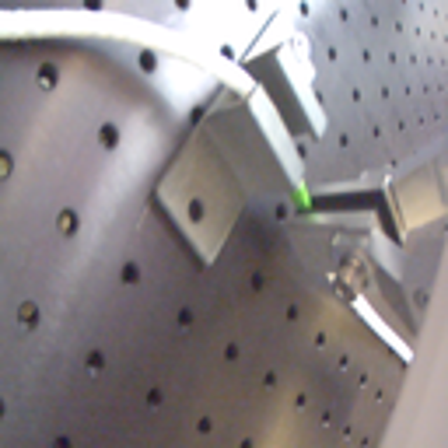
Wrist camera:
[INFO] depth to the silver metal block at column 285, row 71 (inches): 4.8
